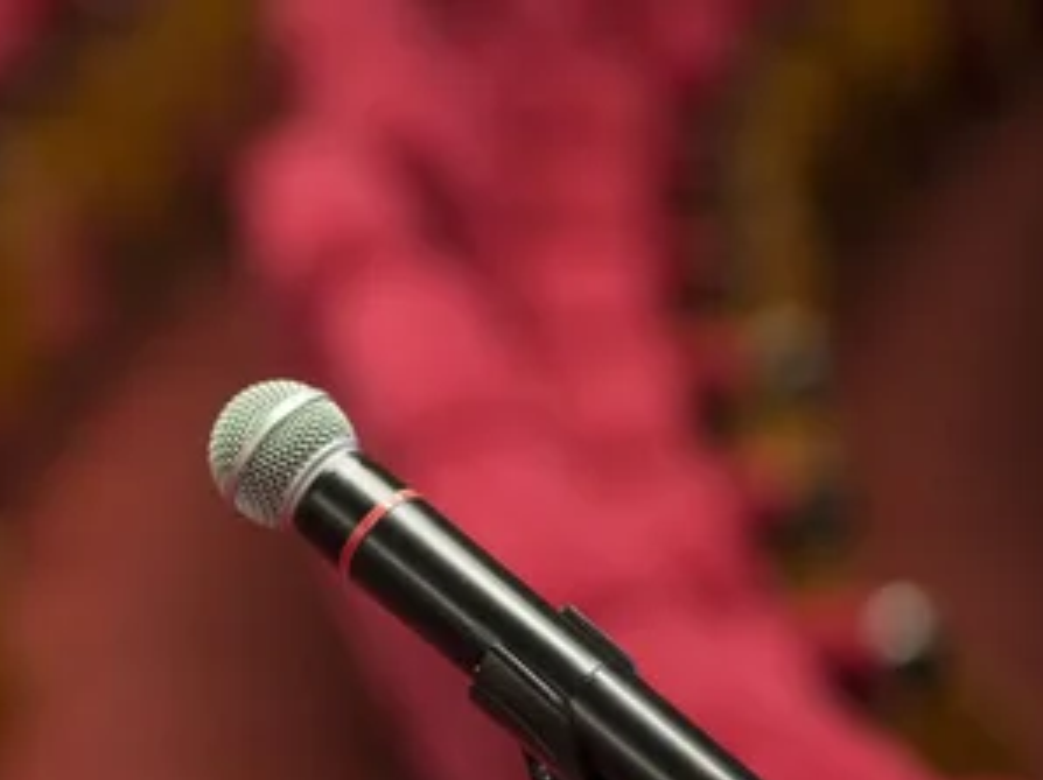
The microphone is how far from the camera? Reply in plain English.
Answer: About 1.45 meters from the camera.
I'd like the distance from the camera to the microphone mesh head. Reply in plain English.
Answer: It's roughly 1.49 meters from the lens.
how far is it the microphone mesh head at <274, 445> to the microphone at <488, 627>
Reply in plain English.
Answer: About 0.10 meters apart.
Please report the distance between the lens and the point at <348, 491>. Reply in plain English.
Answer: Close to 1.47 meters.
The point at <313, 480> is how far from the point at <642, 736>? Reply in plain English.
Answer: 0.15 meters
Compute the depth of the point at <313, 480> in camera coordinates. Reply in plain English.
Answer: 1.48 meters or so.
